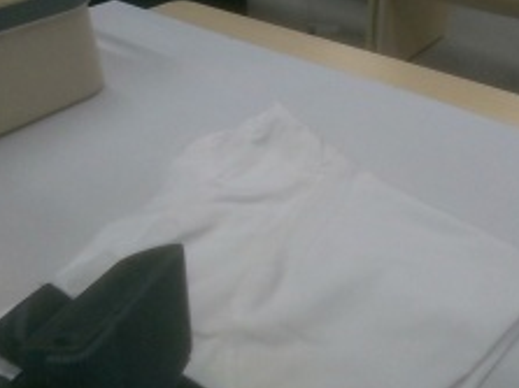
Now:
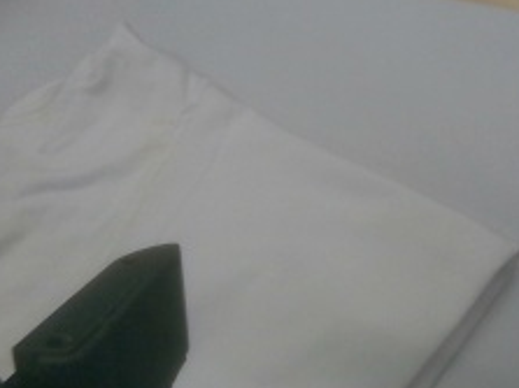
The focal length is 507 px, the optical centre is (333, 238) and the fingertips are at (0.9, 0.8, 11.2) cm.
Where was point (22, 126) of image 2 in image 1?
[202, 158]
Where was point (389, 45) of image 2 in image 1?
[460, 144]
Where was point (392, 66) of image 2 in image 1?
[462, 157]
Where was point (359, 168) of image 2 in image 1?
[445, 216]
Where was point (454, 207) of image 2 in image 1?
[513, 248]
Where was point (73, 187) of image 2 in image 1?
[246, 202]
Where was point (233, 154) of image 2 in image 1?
[360, 197]
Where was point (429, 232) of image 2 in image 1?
[497, 260]
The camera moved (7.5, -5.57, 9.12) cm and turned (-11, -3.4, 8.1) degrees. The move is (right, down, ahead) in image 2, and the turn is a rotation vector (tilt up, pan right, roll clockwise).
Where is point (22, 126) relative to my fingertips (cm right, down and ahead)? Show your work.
In image 1: (202, 158)
Lens distortion: small
Corrected for the turn = (202, 158) rotated by (11, 3.4, -8.1) degrees = (211, 74)
Shift in x = 211 − 22 = 189 px
Pixels from centre = 211 − 333 = -122 px
Depth = (focal length × move right − pixels from centre × move ahead) ÷ shift = (507 × 7.5 − (-122) × 9.12) ÷ 189 = (3802.5 − (-1112.64)) ÷ 189 = 4915.14 ÷ 189 = 26.0 cm
Right of the camera ≈ -16.1 cm
Down from the camera ≈ -5.8 cm
Offset = (right, down, depth) − fingertips = (-16.1, -5.8, 26.0) − (0.9, 0.8, 11.2) = (-17.0, -6.6, 14.8) cm
Between the fingers? no
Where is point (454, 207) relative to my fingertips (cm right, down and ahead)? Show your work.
In image 1: (513, 248)
Lens distortion: small
Corrected for the turn = (513, 248) rotated by (11, 3.4, -8.1) degrees = (544, 120)
Shift in x = 544 − 454 = 90 px
Pixels from centre = 544 − 333 = 211 px
Depth = (focal length × move right − pixels from centre × move ahead) ÷ shift = (507 × 7.5 − 211 × 9.12) ÷ 90 = (3802.5 − 1924.32) ÷ 90 = 1878.18 ÷ 90 = 20.9 cm
Right of the camera = (x − centre x) × depth ÷ focal length = (454 − 333) × 20.9 ÷ 507 = 5.0 cm
Down from the camera = (y − centre y) × depth ÷ focal length = (207 − 238) × 20.9 ÷ 507 = -1.3 cm
Offset = (right, down, depth) − fingertips = (5.0, -1.3, 20.9) − (0.9, 0.8, 11.2) = (4.1, -2.1, 9.7) cm
Between the fingers? no
